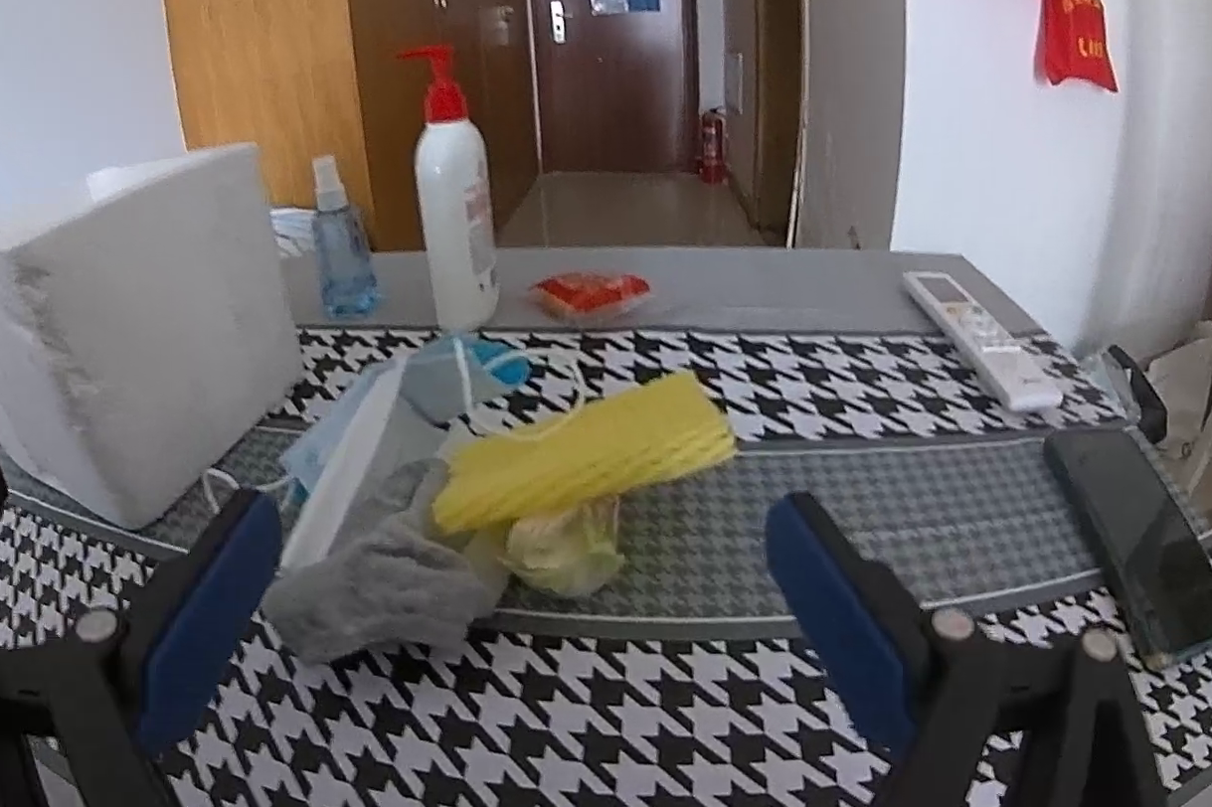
[request] What horizontal direction, left or right, takes the black-and-white houndstooth cloth at 546,784 to the white remote in this picture?
a. right
b. left
[reply] a
[request] To get to the black-and-white houndstooth cloth at 546,784, which way along the depth axis does the white remote move, closer to the camera or farther from it?
a. farther
b. closer
[reply] b
[request] Look at the yellow sponge: is the white remote to its left or its right in the photo?
a. left
b. right
[reply] b
[request] I need the image direction: is the black-and-white houndstooth cloth at 546,784 up or down from the white remote in this shot?
a. up
b. down
[reply] b
[request] From the yellow sponge, which vertical direction in the image leads to the black-and-white houndstooth cloth at 546,784? Pick up or down.
a. up
b. down
[reply] b
